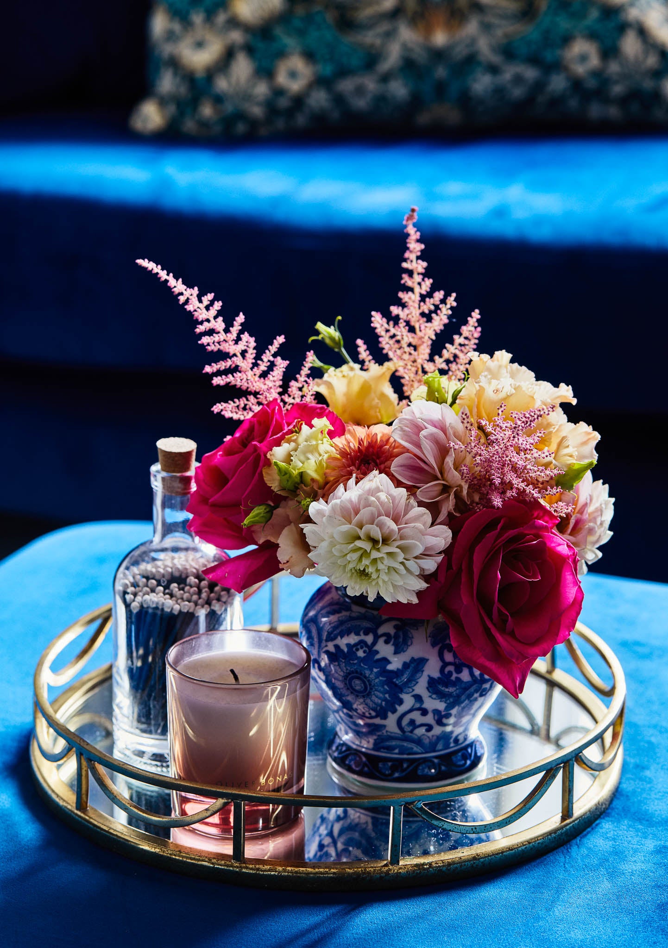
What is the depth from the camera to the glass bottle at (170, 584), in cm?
147.7
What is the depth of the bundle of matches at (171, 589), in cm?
147.1
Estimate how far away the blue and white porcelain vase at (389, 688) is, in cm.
142.7
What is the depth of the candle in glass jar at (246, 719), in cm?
139.4
